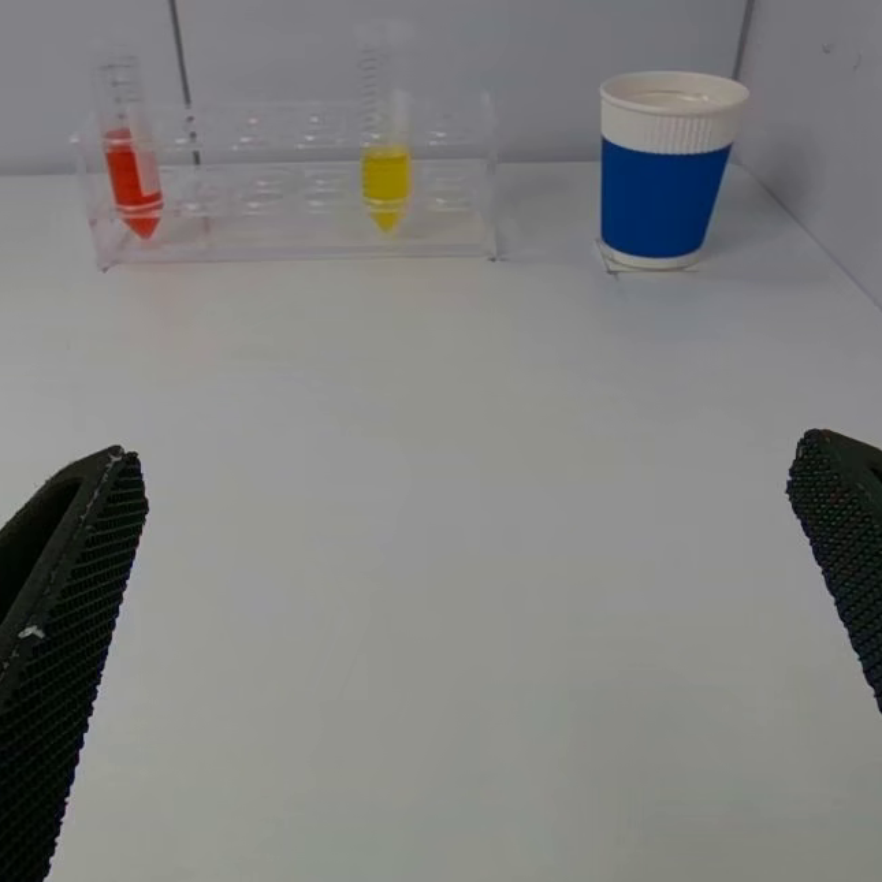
> What would you say the width of the blue-and-white paper cup is?
roughly 0.063 metres
> What does the blue-and-white paper cup measure lengthwise?
roughly 0.107 metres
